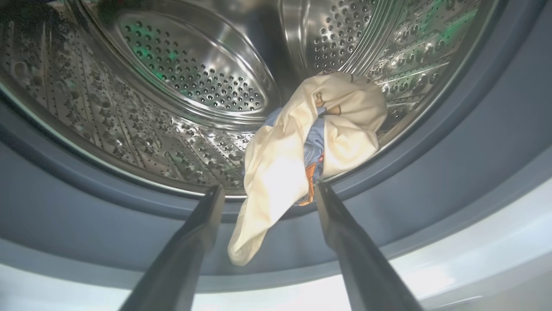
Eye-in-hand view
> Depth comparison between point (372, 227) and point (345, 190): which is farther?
point (345, 190)
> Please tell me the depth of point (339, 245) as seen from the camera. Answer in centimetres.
about 7.8cm
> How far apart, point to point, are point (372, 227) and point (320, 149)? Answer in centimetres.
about 7.7cm
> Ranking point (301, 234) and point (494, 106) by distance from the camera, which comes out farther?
point (301, 234)
